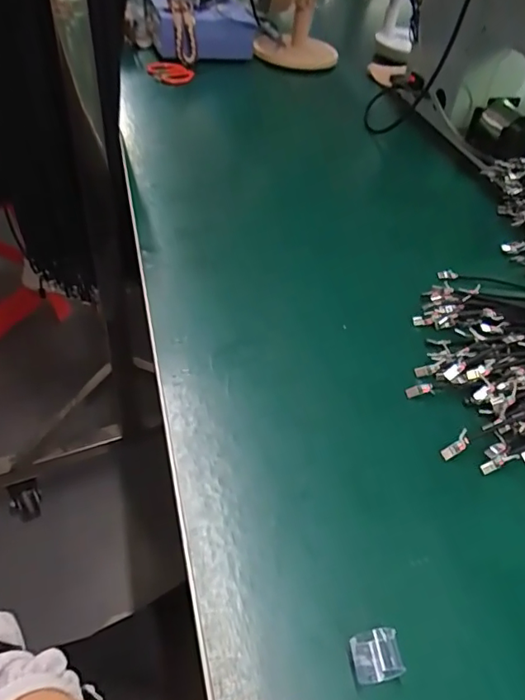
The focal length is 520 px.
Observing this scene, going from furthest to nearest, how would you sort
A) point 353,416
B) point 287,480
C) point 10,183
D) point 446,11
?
point 10,183
point 446,11
point 353,416
point 287,480

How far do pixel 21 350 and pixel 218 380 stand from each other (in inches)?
42.64

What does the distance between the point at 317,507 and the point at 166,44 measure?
957 mm

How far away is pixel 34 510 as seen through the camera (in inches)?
43.83

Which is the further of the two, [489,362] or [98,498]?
[98,498]

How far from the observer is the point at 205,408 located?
450 millimetres

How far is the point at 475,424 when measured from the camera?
1.480 ft

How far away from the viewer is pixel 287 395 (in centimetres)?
46.1

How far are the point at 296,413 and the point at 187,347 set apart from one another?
12.5 centimetres

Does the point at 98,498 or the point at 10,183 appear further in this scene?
the point at 98,498

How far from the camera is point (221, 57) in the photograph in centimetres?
100.2

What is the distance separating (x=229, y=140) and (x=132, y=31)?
0.293 m

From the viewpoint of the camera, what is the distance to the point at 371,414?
0.457 meters

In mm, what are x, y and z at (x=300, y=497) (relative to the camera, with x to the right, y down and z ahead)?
(29, 109, 403)

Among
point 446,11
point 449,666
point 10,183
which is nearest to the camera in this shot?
point 449,666

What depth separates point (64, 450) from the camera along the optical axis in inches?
42.95

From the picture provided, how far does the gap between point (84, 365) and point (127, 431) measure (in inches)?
13.42

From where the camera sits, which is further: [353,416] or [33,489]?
[33,489]

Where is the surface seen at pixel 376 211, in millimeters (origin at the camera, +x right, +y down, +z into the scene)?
(190, -231, 832)

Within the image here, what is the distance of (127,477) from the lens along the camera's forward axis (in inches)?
45.64

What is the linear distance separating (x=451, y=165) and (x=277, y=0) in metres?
0.518

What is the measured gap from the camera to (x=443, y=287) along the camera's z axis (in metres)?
0.562

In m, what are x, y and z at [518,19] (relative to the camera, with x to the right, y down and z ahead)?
(0.380, -0.490, 0.696)
